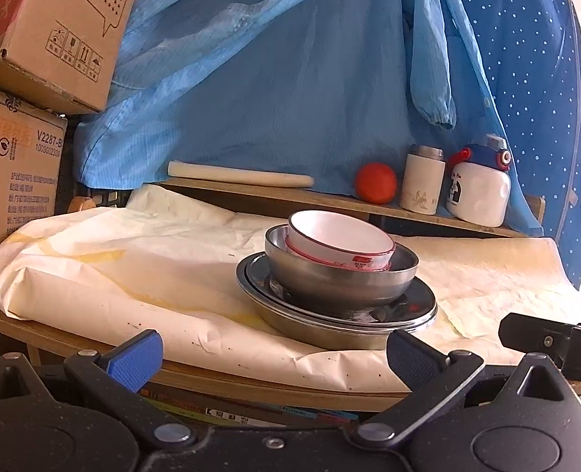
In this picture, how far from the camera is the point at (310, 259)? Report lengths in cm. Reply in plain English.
About 24.1 cm from the camera.
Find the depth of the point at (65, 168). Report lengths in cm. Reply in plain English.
The depth is 35.8 cm.
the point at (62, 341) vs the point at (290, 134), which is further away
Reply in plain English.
I'd go with the point at (290, 134).
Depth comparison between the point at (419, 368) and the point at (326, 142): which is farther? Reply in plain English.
The more distant is the point at (326, 142).
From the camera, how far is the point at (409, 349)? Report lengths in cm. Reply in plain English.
Around 11.9 cm.
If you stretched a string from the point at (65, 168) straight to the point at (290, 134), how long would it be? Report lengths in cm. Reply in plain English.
Around 35.6 cm.
